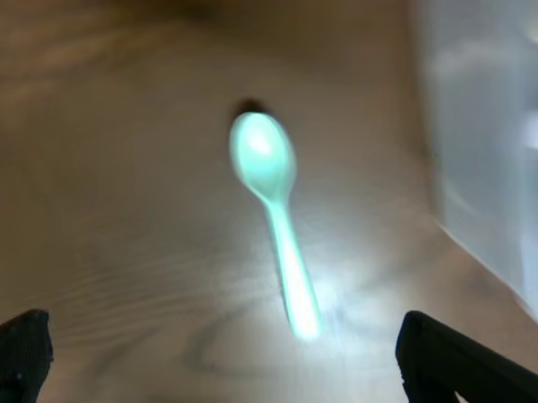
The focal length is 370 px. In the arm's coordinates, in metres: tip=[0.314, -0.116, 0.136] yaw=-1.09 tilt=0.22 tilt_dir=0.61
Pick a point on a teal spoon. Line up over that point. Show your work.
Teal spoon: pixel (262, 151)
Where the gripper would land: (224, 200)
Error right in the image ≈ 0.024 m
Error up in the image ≈ 0.033 m
Image right, in the arm's axes = (cos(yaw), sin(yaw)) = (cos(-1.09), sin(-1.09)) = (0.462, -0.887)
Image up, in the arm's axes = (-sin(yaw), cos(yaw)) = (0.887, 0.462)
Move = error right × image right + error up × image up = 0.024 × (0.462, -0.887) + 0.033 × (0.887, 0.462) = (0.040, -0.006) m
Target = tip + move = (0.314, -0.116) + (0.040, -0.006) = (0.354, -0.122) m
Distance to move = √(0.040² + (-0.006)²) = 0.040 m
Lined up already (within 0.02 m)? 0.040 ≥ 0.02, so no
